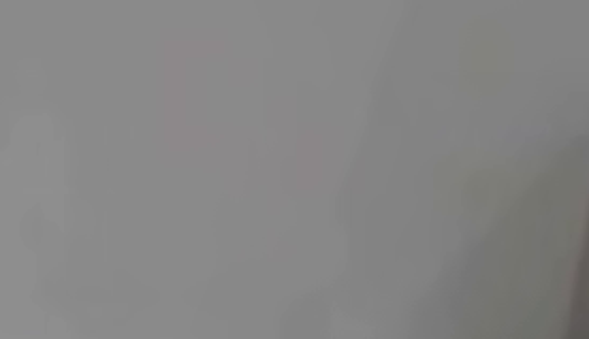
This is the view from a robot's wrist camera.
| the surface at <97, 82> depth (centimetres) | 49.9 |
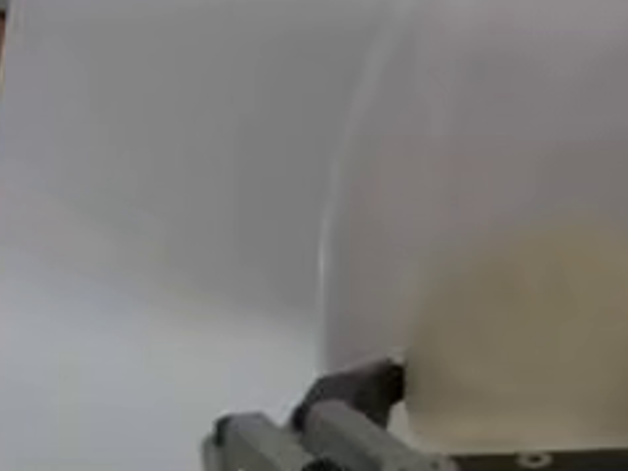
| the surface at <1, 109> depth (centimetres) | 27.9 |
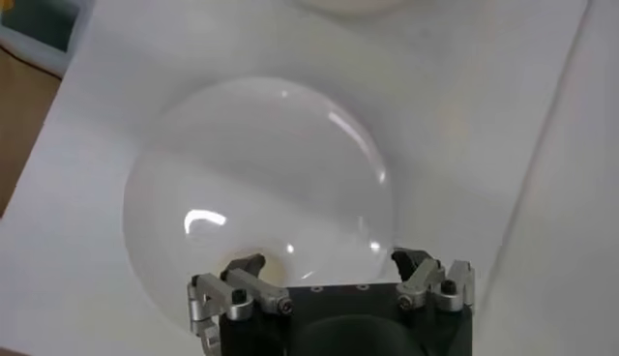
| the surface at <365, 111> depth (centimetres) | 41.6 |
